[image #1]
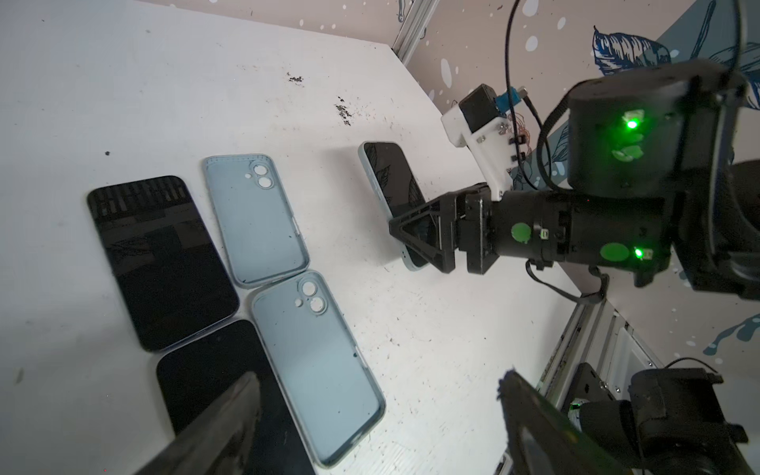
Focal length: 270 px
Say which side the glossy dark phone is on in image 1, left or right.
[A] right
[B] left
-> [B] left
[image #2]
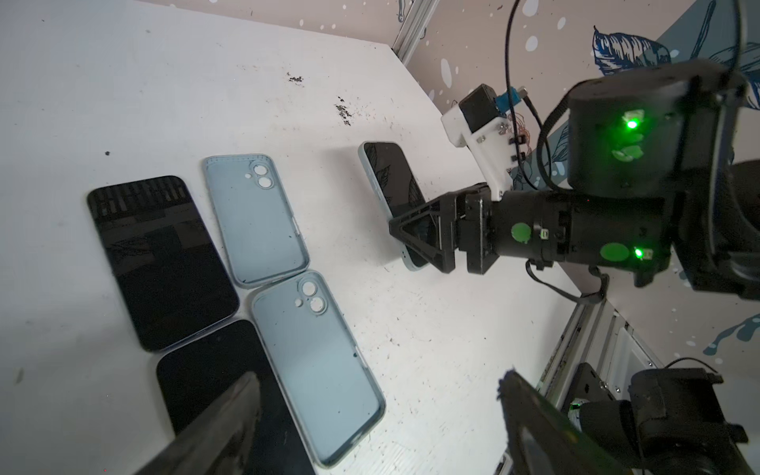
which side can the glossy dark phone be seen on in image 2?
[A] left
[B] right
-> [A] left
